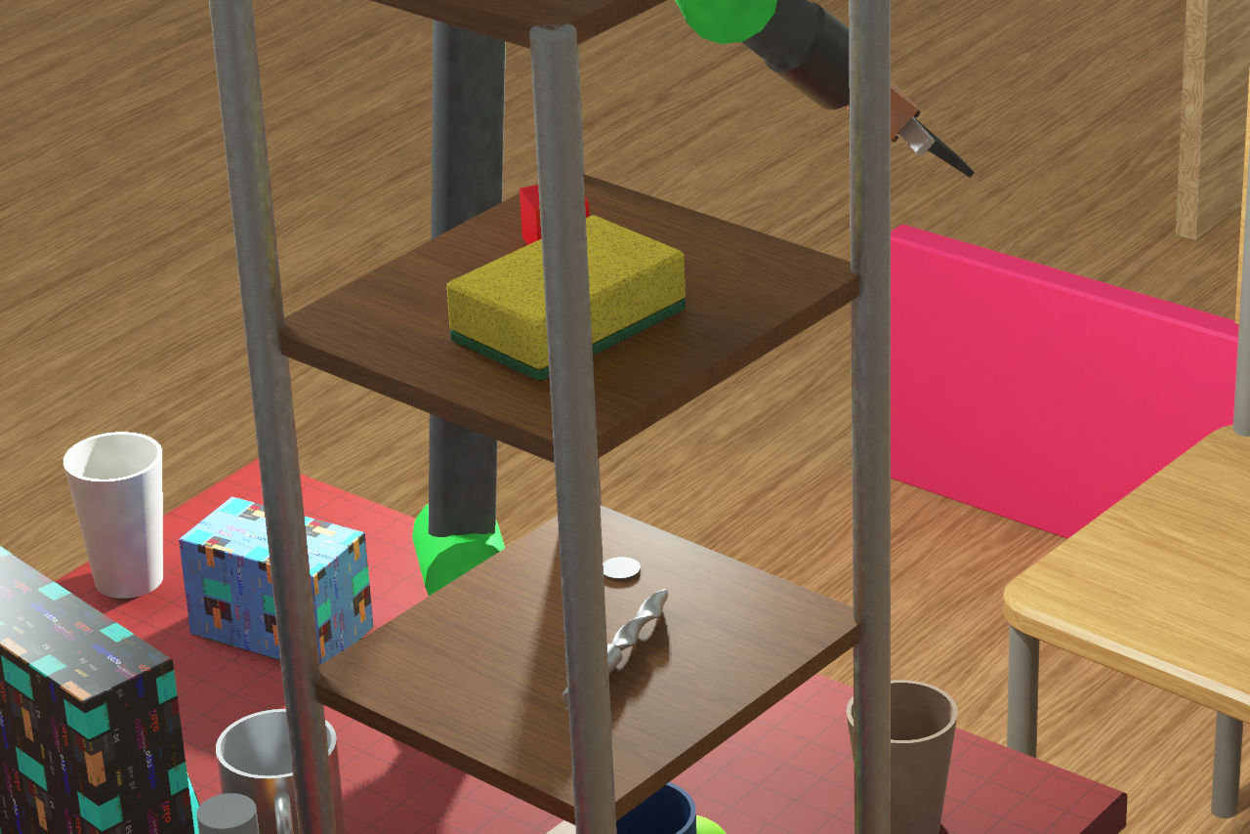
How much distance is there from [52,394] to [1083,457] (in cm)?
138.5

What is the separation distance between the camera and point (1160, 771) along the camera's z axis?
3539mm

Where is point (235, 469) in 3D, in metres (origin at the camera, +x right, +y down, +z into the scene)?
(-0.491, 0.066, 4.181)

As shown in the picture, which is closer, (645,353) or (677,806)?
(645,353)

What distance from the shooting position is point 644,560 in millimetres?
2001

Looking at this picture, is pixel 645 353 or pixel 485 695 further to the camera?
pixel 485 695

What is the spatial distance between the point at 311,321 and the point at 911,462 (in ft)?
7.618

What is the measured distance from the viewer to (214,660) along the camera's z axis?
7.742ft

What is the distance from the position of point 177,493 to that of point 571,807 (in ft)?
7.902

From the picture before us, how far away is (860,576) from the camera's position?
191.5 centimetres

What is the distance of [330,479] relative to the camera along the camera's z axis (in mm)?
4148

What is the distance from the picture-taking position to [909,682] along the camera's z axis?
2140mm

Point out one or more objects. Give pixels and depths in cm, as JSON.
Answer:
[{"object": "sponge", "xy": [514, 297], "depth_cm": 173.7}, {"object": "box", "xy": [244, 584], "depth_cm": 233.9}]

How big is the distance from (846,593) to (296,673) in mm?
2031

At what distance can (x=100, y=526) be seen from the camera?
240.1cm

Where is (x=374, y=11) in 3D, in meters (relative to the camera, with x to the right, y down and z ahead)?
(-0.415, -0.672, 5.484)

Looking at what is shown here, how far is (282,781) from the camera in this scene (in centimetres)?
208.6

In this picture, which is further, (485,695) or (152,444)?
(152,444)
